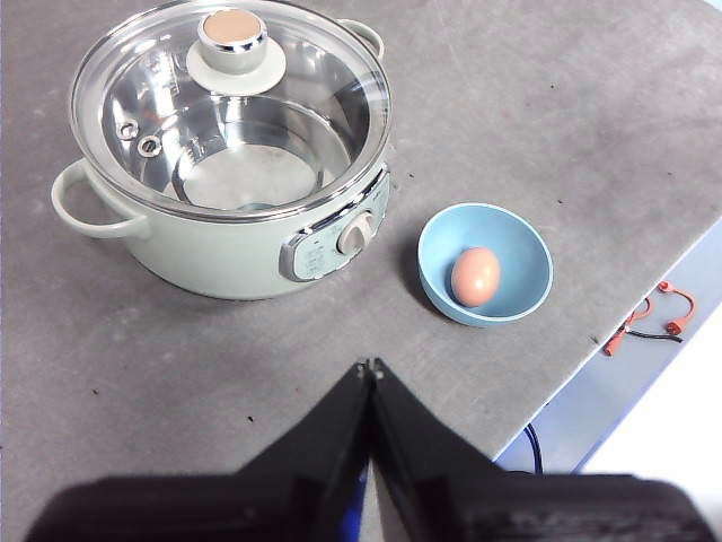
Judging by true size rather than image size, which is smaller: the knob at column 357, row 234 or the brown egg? knob
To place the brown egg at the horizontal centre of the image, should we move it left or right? left
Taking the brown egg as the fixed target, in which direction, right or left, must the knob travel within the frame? right
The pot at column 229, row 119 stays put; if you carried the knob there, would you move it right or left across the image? left
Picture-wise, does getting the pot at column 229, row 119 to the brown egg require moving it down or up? down
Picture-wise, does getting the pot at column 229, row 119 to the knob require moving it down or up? down
